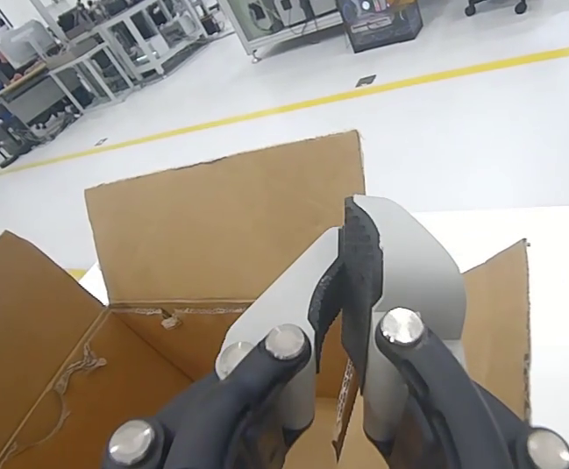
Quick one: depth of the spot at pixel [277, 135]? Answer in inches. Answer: Approximately 97.7 in
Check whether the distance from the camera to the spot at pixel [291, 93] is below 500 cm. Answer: Yes
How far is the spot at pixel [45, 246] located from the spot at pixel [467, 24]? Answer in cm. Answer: Approximately 296.0 cm
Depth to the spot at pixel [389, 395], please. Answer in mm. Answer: Approximately 88 mm
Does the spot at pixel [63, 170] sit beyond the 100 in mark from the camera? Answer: Yes
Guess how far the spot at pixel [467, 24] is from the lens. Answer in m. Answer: Approximately 2.417 m
